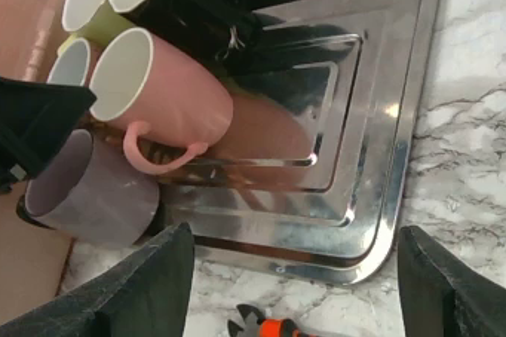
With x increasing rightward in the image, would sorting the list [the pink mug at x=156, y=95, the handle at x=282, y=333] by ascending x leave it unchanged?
yes
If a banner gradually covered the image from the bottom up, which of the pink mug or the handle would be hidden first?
the handle
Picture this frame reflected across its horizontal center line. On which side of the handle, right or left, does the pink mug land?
left
